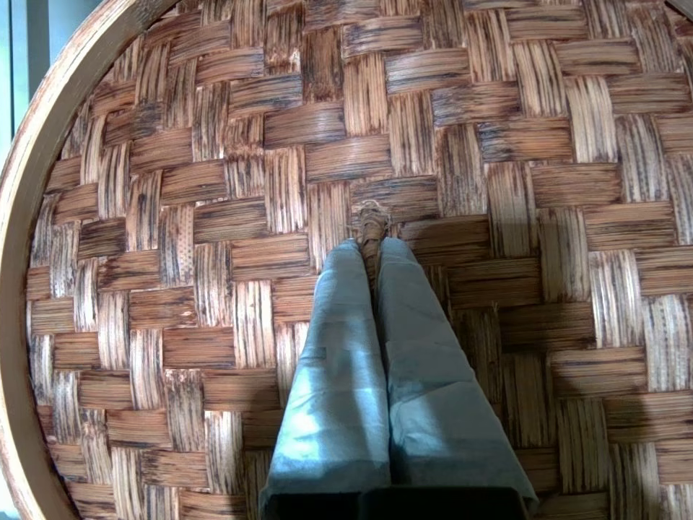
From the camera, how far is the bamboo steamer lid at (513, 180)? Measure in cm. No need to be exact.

approximately 15 cm

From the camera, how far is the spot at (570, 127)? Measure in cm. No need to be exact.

approximately 15 cm

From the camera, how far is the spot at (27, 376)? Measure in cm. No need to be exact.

approximately 17 cm

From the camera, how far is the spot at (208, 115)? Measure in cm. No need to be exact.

approximately 17 cm

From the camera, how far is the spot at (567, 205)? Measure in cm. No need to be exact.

approximately 15 cm

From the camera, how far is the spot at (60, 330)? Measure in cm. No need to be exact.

approximately 17 cm

